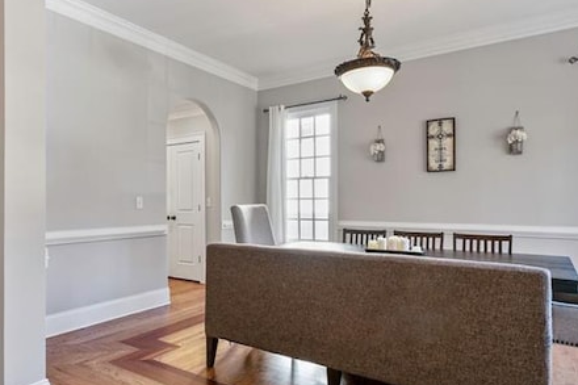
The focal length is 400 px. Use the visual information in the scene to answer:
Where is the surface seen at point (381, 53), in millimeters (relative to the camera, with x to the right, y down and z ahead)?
(1052, -1603, 4735)

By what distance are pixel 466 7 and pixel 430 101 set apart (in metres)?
1.05

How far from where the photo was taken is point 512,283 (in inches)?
66.0

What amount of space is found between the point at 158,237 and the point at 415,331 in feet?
9.98

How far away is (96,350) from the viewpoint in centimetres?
288

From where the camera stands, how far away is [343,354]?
207 centimetres

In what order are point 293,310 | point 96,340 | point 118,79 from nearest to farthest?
point 293,310, point 96,340, point 118,79

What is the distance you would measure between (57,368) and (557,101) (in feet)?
15.6

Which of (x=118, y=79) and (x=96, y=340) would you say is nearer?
(x=96, y=340)

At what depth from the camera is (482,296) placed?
1729mm

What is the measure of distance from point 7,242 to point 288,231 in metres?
3.88

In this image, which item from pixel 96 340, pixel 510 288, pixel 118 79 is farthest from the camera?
pixel 118 79

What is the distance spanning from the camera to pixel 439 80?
4.50 m

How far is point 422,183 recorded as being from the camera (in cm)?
456

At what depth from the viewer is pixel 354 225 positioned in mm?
4949

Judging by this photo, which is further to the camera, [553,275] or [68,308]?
[68,308]

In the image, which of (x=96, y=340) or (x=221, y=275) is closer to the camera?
(x=221, y=275)

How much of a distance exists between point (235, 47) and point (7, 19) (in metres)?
2.85

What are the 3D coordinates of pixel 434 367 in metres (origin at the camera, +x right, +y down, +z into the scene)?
(0.65, 0.79, 1.85)

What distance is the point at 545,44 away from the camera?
4.04 meters

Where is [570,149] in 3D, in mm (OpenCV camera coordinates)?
(2584, -396, 3912)

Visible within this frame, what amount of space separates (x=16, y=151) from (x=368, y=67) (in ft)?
7.42

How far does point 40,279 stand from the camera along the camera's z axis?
6.51 feet
